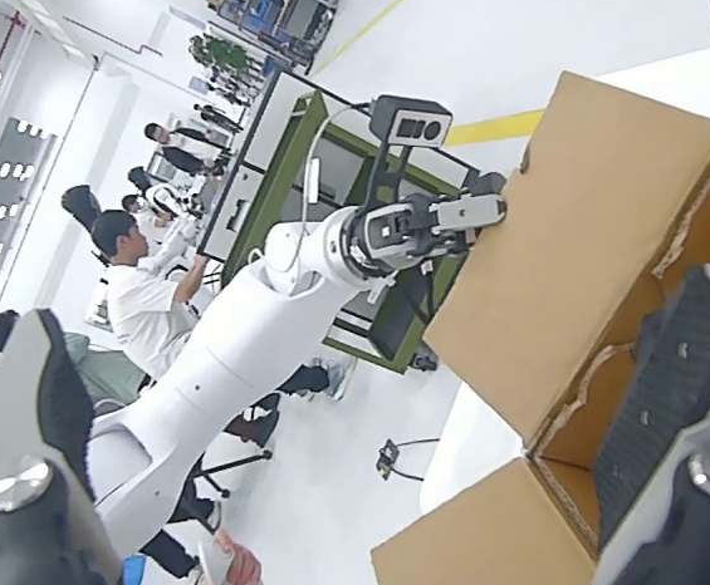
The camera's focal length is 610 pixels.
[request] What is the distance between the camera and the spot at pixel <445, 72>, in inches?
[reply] approximately 126.6 inches
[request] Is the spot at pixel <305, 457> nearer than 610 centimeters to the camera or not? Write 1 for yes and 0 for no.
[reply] 1
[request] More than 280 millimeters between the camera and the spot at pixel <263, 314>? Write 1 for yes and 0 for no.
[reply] 1
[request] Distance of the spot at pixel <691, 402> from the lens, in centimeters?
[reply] approximately 8.0 centimeters
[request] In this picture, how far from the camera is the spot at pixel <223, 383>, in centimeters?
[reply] approximately 62.8 centimeters
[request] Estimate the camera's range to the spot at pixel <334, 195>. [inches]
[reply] approximately 80.1 inches
